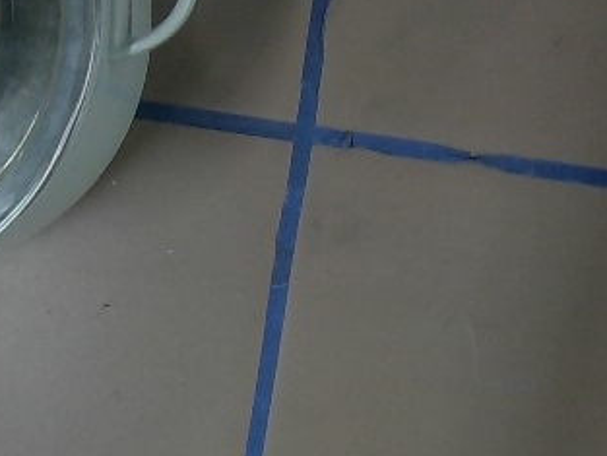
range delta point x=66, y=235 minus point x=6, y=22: 0.065 m
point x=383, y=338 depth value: 0.498 m
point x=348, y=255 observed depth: 0.490 m
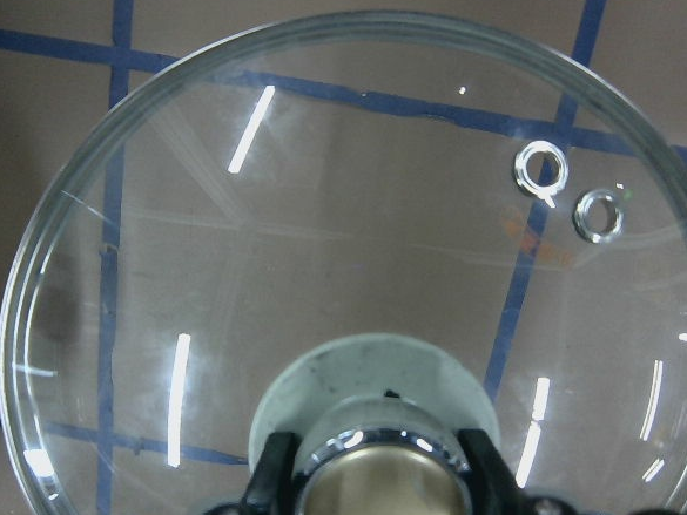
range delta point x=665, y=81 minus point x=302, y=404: 0.136 m
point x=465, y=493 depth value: 0.131 m
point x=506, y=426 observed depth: 0.354 m
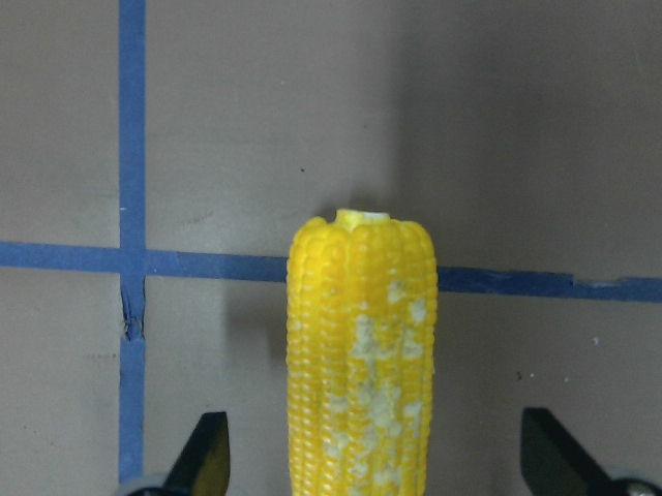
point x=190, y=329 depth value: 0.194 m
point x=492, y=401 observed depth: 0.199 m
